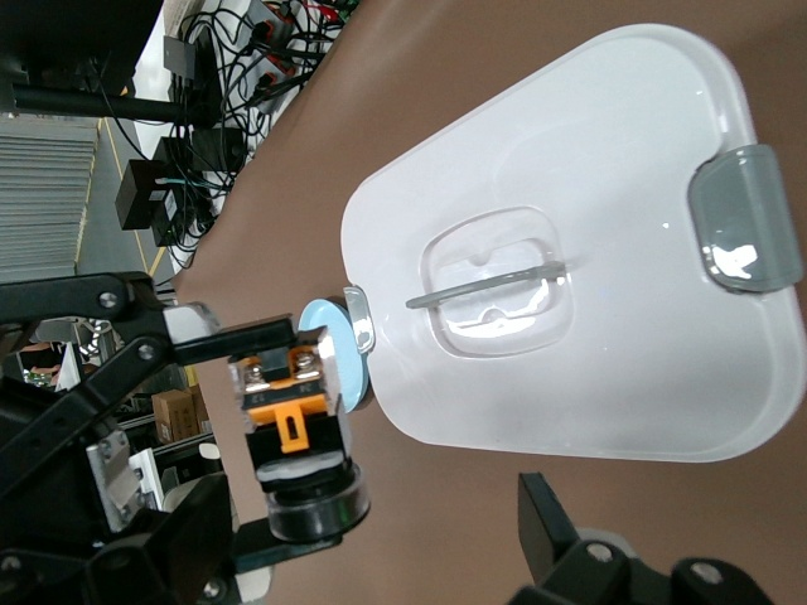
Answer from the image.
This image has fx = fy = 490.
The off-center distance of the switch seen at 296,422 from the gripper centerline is 0.03 m to the left.
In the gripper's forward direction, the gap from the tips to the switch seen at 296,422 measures 0.01 m.
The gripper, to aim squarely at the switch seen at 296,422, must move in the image up.
